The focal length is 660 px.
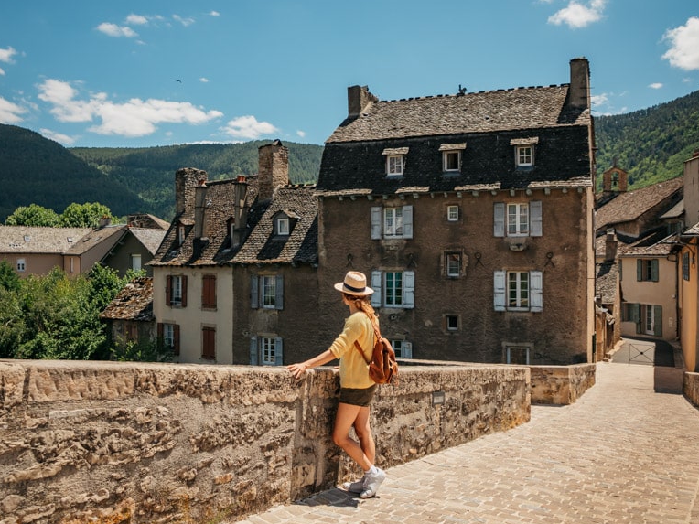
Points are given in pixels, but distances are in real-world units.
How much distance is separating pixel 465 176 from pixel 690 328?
9.57 metres

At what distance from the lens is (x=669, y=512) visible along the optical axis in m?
5.78

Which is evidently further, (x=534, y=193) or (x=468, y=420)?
(x=534, y=193)

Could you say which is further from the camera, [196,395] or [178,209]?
[178,209]

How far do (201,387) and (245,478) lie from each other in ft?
2.82

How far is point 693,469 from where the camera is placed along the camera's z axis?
7.98 m

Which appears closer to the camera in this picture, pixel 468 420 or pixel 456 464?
pixel 456 464

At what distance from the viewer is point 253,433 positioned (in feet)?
16.3

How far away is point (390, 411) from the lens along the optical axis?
6976 millimetres

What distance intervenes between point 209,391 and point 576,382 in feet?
53.7

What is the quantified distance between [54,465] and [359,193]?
78.8 ft

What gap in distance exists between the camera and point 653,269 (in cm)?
4185

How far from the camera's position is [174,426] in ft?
14.1

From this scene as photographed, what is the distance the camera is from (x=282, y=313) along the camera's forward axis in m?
29.0

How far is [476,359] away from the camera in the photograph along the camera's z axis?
1014 inches

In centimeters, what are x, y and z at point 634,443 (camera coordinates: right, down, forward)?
(419, 268, 987)

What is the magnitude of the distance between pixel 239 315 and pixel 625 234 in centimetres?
2981

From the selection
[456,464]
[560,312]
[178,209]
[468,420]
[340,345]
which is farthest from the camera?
[178,209]

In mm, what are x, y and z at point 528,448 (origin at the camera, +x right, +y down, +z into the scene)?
(2424, 2531, 9066)

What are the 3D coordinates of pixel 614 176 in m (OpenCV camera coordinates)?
(25.28, -8.14, 63.75)

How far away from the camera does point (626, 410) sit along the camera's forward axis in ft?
51.0

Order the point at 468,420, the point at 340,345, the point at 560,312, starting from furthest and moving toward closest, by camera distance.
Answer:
the point at 560,312, the point at 468,420, the point at 340,345

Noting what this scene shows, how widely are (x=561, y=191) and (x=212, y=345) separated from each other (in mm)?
16973
